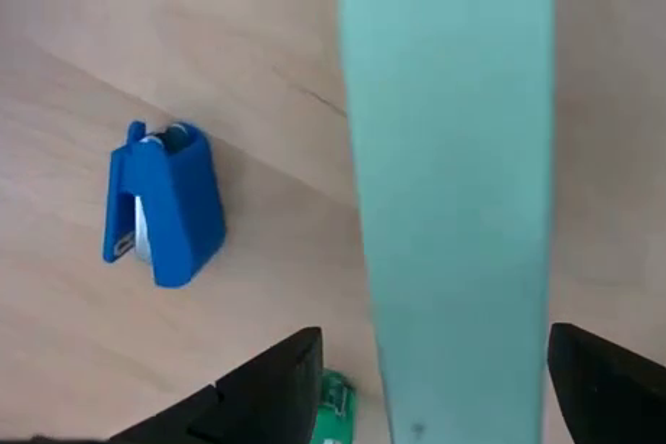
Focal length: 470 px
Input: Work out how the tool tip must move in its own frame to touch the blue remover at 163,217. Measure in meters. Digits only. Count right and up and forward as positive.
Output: (-0.062, 0.028, 0.008)
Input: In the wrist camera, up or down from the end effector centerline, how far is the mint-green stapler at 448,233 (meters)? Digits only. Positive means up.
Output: 0.037
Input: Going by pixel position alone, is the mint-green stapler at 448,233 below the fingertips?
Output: no
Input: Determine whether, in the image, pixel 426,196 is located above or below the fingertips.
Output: above
